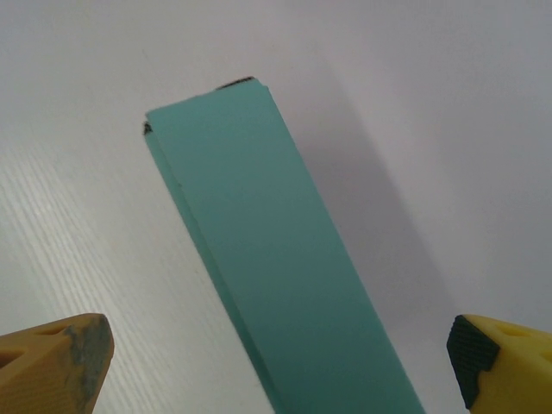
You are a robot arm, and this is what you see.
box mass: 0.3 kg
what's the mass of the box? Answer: The box's mass is given as 0.3 kg.
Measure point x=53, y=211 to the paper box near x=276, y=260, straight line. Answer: 17.2 centimetres.
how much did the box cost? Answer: can't tell from a photo
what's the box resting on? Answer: The box is lying on a pale, whitish surface.
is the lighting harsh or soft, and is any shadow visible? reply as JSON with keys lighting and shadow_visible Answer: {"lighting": "soft", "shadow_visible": true}
